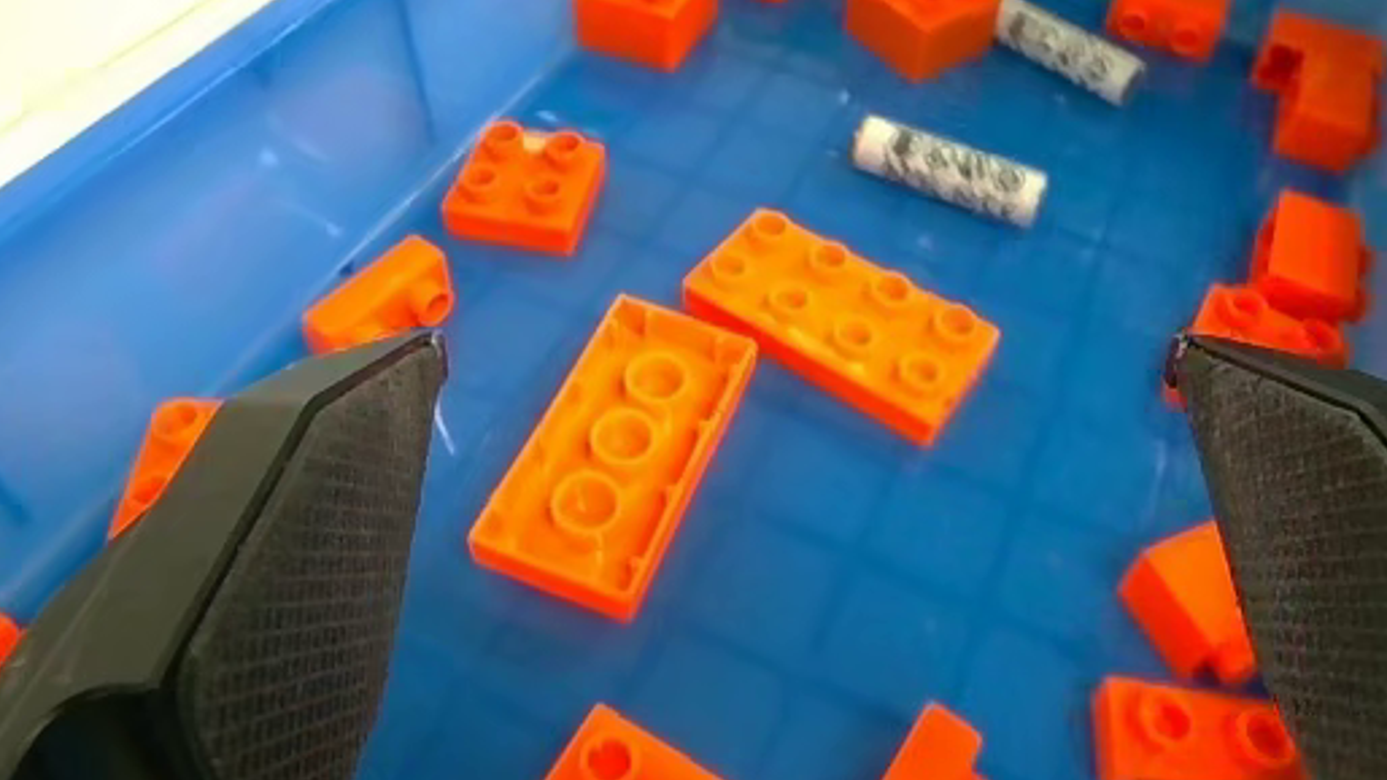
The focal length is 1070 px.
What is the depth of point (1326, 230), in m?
0.237
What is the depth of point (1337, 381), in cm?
8.2
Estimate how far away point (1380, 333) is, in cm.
21.1
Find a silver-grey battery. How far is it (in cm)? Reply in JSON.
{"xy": [956, 174], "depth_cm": 25.0}
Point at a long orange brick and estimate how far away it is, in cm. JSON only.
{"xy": [584, 514], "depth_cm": 18.6}
